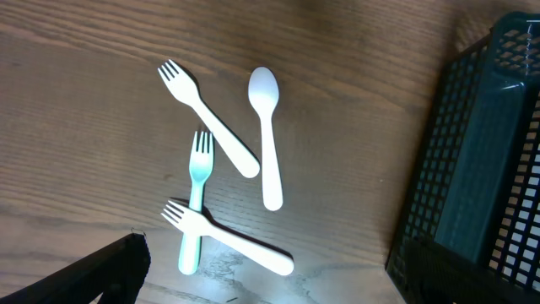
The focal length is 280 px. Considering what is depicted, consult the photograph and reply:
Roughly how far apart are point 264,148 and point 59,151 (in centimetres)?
23.0

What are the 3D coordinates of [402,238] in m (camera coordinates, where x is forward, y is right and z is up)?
(0.300, 0.144, -0.095)

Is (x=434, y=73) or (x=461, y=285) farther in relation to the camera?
(x=434, y=73)

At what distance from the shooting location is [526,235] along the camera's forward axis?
0.915ft

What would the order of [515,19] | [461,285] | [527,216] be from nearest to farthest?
[461,285]
[515,19]
[527,216]

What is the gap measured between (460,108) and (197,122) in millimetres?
269

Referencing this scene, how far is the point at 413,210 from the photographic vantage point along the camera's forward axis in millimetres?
296

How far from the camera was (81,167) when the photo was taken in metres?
0.30

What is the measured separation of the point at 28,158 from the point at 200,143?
19.3 cm

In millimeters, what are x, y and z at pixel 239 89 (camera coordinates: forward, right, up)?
(309, -37, 71)

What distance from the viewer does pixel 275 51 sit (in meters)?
0.31

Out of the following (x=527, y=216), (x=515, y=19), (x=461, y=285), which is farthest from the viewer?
(x=527, y=216)

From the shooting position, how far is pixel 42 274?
306mm

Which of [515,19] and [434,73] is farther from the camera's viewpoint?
[434,73]

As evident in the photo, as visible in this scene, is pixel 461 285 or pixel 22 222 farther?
pixel 22 222

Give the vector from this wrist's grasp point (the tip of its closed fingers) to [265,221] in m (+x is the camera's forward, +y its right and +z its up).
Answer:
(0.219, -0.007, -0.045)

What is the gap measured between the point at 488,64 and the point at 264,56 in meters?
0.21

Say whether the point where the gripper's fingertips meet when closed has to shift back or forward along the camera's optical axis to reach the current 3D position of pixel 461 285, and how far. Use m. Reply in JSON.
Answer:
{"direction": "back", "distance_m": 0.032}

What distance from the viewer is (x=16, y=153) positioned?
0.991 feet

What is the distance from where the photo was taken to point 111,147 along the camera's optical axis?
306 millimetres

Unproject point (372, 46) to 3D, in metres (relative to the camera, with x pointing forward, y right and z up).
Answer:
(0.314, 0.115, 0.122)

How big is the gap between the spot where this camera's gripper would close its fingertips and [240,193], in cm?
22.0

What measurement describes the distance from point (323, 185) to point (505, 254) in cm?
20.6

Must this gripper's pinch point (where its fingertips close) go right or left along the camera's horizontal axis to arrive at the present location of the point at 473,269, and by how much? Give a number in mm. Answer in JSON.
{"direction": "right", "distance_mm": 48}

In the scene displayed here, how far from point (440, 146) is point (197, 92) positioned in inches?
10.32

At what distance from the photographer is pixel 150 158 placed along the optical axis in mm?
307

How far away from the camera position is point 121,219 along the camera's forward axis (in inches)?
12.12
